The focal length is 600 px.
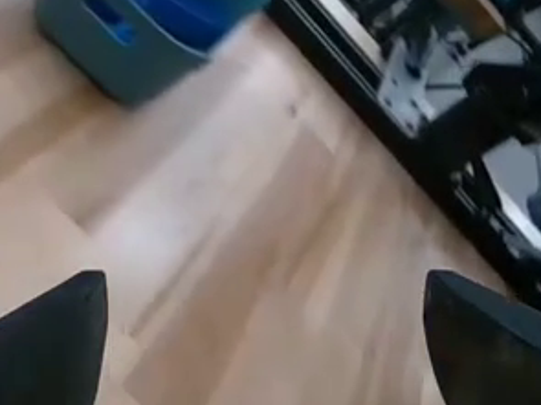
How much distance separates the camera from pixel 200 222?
0.325 metres

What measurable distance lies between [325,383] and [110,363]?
13.6 centimetres

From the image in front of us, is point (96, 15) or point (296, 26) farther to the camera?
point (296, 26)

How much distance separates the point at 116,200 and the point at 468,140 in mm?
368

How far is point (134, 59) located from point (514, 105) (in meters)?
0.351

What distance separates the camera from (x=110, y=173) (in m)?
0.295

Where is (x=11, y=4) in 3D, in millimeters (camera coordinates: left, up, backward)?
(138, 105, -303)

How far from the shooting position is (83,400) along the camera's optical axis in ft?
0.293

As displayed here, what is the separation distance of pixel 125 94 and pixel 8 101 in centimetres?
6.7

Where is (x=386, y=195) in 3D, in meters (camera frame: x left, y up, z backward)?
(-0.095, 0.006, -0.509)

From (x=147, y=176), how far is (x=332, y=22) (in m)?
0.337

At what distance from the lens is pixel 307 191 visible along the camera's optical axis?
42.1 centimetres

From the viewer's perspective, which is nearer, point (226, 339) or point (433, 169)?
point (226, 339)

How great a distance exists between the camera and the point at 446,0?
1450mm

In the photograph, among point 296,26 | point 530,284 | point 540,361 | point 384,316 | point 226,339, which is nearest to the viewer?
point 540,361

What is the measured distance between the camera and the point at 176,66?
30.1 centimetres

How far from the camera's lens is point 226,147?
0.379 meters

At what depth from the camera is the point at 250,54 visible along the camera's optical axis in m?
0.466

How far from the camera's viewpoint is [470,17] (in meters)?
1.446

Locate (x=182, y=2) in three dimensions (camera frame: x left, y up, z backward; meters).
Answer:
(0.057, 0.129, -0.378)

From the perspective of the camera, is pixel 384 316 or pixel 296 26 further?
pixel 296 26

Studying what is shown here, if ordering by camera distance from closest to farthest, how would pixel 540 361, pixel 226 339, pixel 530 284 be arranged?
pixel 540 361 → pixel 226 339 → pixel 530 284

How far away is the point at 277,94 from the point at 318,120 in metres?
0.046
